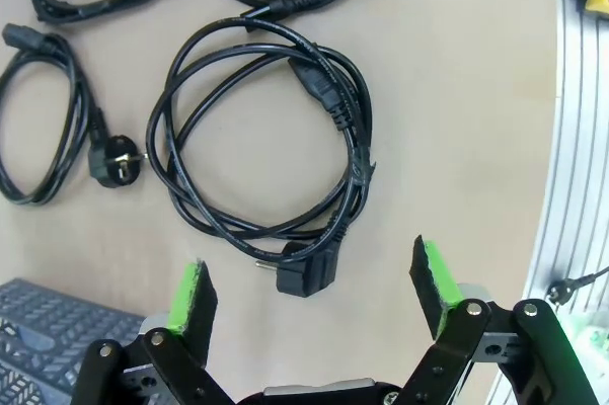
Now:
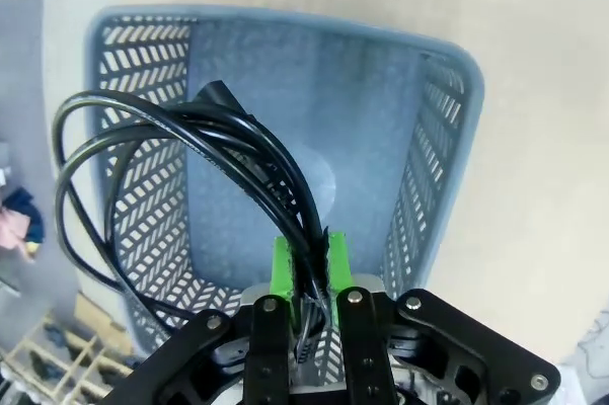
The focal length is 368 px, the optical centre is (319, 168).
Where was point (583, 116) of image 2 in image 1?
[333, 365]
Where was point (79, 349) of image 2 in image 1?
out of view
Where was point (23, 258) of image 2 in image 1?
out of view
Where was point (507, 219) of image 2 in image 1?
out of view
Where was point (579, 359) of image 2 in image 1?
out of view
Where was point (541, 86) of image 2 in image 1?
[273, 346]
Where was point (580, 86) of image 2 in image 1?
[321, 340]
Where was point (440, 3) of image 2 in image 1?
[156, 283]
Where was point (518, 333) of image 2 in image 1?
out of view
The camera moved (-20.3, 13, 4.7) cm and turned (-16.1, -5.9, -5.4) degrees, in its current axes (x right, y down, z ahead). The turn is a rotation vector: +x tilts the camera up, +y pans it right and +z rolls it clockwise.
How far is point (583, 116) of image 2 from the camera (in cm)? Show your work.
Match in image 1: (333, 365)
Lens distortion: too large to triangulate
Estimated depth ~ 26.6 cm
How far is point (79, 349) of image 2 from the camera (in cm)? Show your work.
Match in image 1: out of view, so can't triangulate
Estimated depth ~ 190.6 cm
